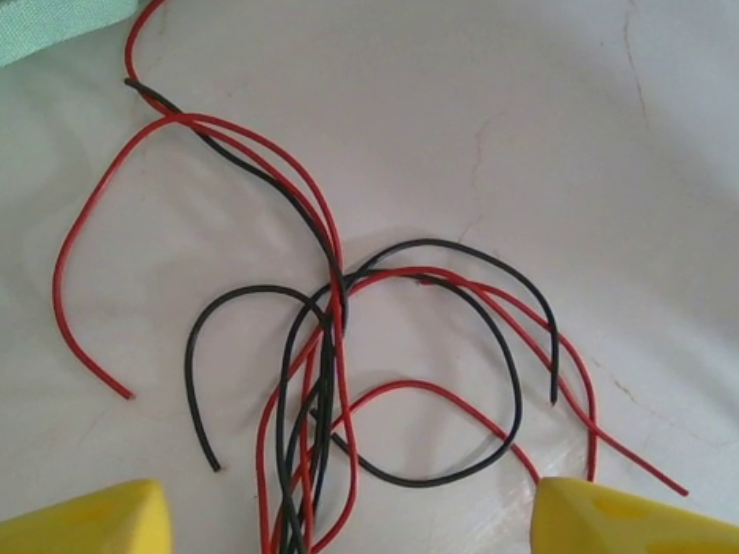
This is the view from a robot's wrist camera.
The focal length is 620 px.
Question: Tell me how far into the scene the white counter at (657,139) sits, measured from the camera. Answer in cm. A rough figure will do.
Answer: About 35 centimetres from the camera.

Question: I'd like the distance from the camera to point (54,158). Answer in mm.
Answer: Depth: 264 millimetres.

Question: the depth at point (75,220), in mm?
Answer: It's 260 millimetres away.

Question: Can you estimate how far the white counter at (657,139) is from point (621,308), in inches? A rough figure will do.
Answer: 4 inches or so.

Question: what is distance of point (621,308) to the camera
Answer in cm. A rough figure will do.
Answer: The camera is 32 centimetres from point (621,308).

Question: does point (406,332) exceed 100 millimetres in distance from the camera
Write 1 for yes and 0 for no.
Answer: 1

